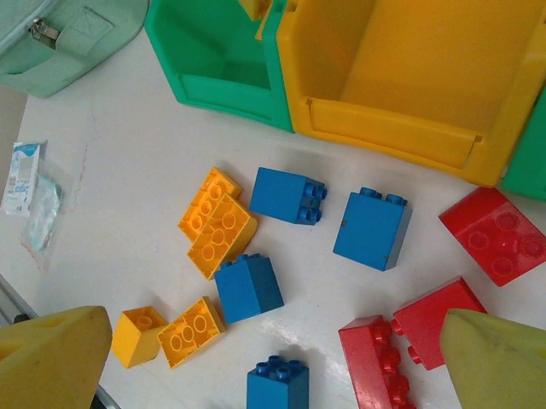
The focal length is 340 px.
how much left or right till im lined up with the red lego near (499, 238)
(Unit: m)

Roughly 0.114 meters to the right for the red lego near (499, 238).

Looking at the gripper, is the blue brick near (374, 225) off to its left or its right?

Right, judging by the image.

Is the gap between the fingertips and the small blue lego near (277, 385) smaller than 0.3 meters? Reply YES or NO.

YES.

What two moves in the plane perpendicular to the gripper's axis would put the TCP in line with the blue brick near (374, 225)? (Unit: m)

To line the gripper up with the blue brick near (374, 225) in its own frame, it should move 0.056 meters to the right and 0.024 meters down.

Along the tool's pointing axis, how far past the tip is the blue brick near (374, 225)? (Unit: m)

0.096 meters.

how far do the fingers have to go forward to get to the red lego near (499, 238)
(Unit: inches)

That'd be 3.0 inches.

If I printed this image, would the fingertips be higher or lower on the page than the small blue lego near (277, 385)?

In the image, the fingertips appear higher than the small blue lego near (277, 385).

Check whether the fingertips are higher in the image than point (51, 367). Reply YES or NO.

YES.

